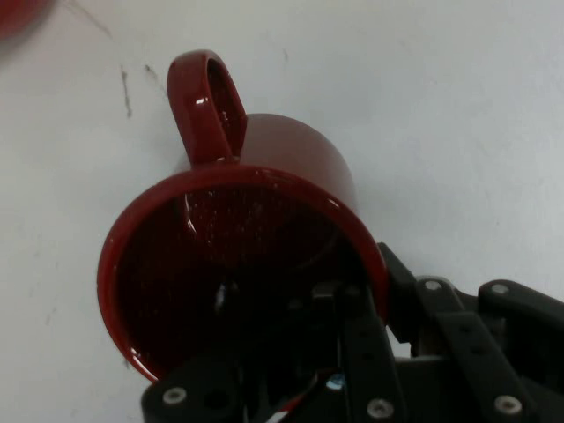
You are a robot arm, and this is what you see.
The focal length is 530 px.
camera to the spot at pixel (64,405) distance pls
315 millimeters
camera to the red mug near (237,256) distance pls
226 millimeters
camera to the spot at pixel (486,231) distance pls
255 millimeters
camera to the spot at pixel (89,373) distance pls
310 millimeters
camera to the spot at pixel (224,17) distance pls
281 millimeters
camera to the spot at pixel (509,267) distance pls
253 millimeters
